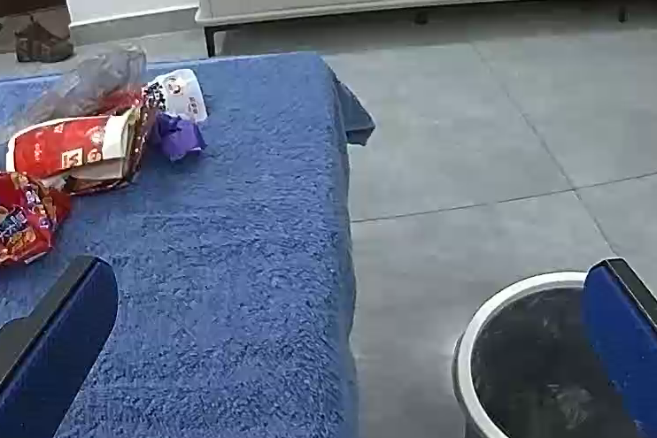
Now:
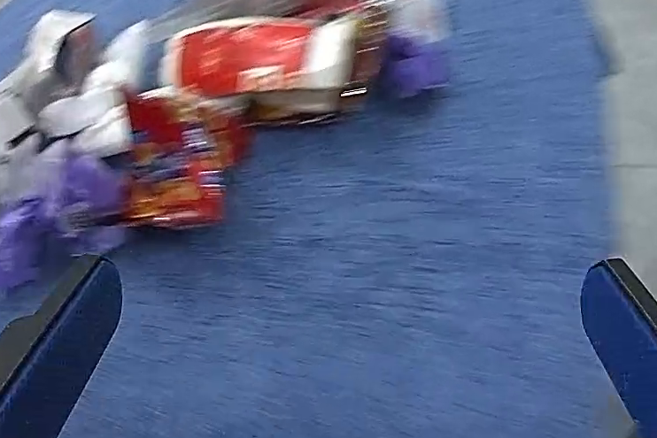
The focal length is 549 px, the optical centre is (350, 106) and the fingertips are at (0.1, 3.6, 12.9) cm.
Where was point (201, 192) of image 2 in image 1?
[39, 233]
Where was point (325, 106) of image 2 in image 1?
[120, 174]
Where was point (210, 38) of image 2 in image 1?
[34, 136]
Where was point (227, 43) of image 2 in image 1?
[46, 138]
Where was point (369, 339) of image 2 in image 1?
[161, 312]
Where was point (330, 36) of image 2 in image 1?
[117, 123]
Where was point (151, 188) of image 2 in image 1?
[6, 241]
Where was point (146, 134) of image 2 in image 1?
out of view
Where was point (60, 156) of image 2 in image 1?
out of view
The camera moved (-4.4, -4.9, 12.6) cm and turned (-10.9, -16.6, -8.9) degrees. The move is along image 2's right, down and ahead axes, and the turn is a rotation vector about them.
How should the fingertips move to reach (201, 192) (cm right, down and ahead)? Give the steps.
Match in image 1: (39, 233)
Lens distortion: too large to triangulate
Estimated depth: about 26.1 cm
Right of the camera: about -7.3 cm
Down from the camera: about 4.3 cm
From the fingertips = (right, down, depth) - fingertips = (-7.3, 4.3, 26.1) - (0.1, 3.6, 12.9) = (-7.4, 0.7, 13.2) cm
Between the fingers? no
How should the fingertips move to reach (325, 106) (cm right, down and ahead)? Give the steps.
Match in image 1: (120, 174)
Lens distortion: significant, but it mostly cancels in the depth
Without the rotation = (120, 174) rotated by (10.9, 16.6, 8.9) degrees = (292, 46)
Shift in y = 46 - 106 = -60 px
Pixels from centre = 46 - 106 = -60 px
Depth = (focal length * move down - pixels from centre * move ahead) / shift = (549 * (-4.9) - (-60) * 12.6) / (-60) = (-2690.1 - (-756)) / (-60) = -1934.1 / (-60) = 32.2 cm
Right of the camera = (x - centre x) * depth / focal length = (325 - 350) * 32.2 / 549 = -1.5 cm
Down from the camera = (y - centre y) * depth / focal length = (106 - 106) * 32.2 / 549 = 0.0 cm
From the fingertips = (right, down, depth) - fingertips = (-1.5, 0.0, 32.2) - (0.1, 3.6, 12.9) = (-1.6, -3.6, 19.3) cm
Between the fingers? no
